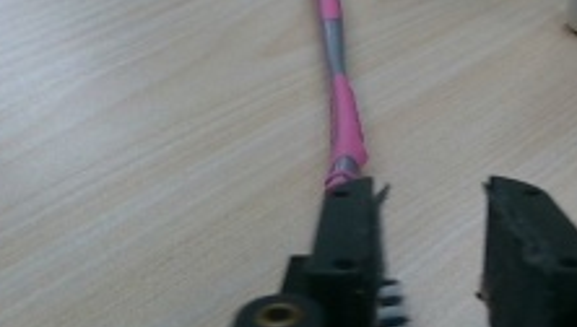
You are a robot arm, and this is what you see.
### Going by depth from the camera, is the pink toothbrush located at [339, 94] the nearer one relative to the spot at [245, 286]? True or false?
false

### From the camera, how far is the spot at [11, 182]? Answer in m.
0.187 metres from the camera.

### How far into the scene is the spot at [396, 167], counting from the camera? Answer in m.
I'd say 0.176 metres.

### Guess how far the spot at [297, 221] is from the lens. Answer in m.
Maybe 0.166 metres.

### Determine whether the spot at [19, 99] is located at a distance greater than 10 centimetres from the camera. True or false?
true

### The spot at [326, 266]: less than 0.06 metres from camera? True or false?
false

